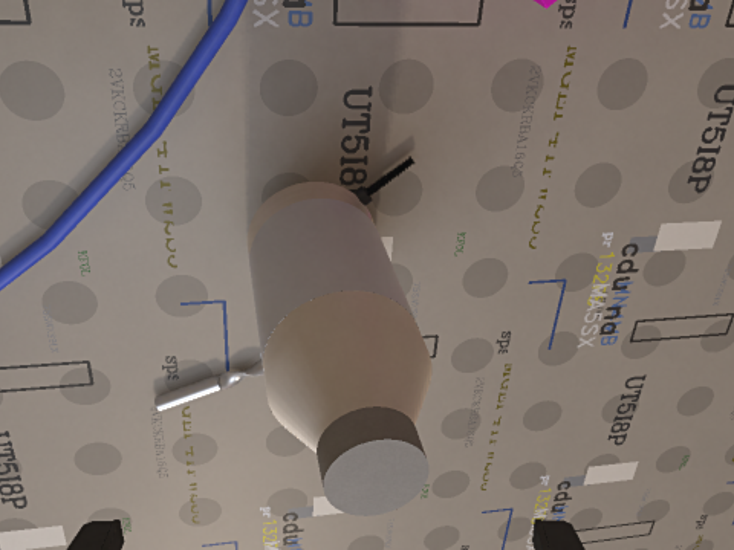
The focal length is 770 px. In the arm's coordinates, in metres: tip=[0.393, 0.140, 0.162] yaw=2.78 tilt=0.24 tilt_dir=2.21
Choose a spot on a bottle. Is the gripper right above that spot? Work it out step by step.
Bottle: pixel (340, 346)
Going straight down, the gripper lands at: (257, 158)
Offset right in the image ≈ 0.015 m
Offset up in the image ≈ -0.017 m
Image right, in the arm's axes = (cos(yaw), sin(yaw)) = (cos(2.78), sin(2.78)) = (-0.935, 0.354)
Image up, in the arm's axes = (-sin(yaw), cos(yaw)) = (-0.354, -0.935)
Move = offset right * image right + offset up * image up = 0.015 * (-0.935, 0.354) + (-0.017) * (-0.354, -0.935) = (-0.008, 0.021) m
Goal = tip + move = (0.393, 0.140) + (-0.008, 0.021) = (0.385, 0.161) m
Distance to move = sqrt((-0.008)^2 + 0.021^2) = 0.022 m
Lined up (within 0.02 m)? 0.022 >= 0.02, so no
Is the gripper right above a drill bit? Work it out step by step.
Drill bit: pixel (205, 387)
Going straight down, the gripper lands at: (257, 158)
Offset right in the image ≈ -0.033 m
Offset up in the image ≈ -0.105 m
Image right, in the arm's axes = (cos(yaw), sin(yaw)) = (cos(2.78), sin(2.78)) = (-0.935, 0.354)
Image up, in the arm's axes = (-sin(yaw), cos(yaw)) = (-0.354, -0.935)
Move = offset right * image right + offset up * image up = -0.033 * (-0.935, 0.354) + (-0.105) * (-0.354, -0.935) = (0.068, 0.086) m
Goal = tip + move = (0.393, 0.140) + (0.068, 0.086) = (0.461, 0.226) m
Distance to move = sqrt(0.068^2 + 0.086^2) = 0.110 m
Lined up (within 0.02 m)? 0.110 >= 0.02, so no
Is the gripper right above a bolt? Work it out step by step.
Bolt: pixel (381, 182)
Going straight down, the gripper lands at: (257, 158)
Offset right in the image ≈ 0.048 m
Offset up in the image ≈ -0.013 m
Image right, in the arm's axes = (cos(yaw), sin(yaw)) = (cos(2.78), sin(2.78)) = (-0.935, 0.354)
Image up, in the arm's axes = (-sin(yaw), cos(yaw)) = (-0.354, -0.935)
Move = offset right * image right + offset up * image up = 0.048 * (-0.935, 0.354) + (-0.013) * (-0.354, -0.935) = (-0.040, 0.029) m
Goal = tip + move = (0.393, 0.140) + (-0.040, 0.029) = (0.353, 0.169) m
Distance to move = sqrt((-0.040)^2 + 0.029^2) = 0.049 m
Lined up (within 0.02 m)? 0.049 >= 0.02, so no
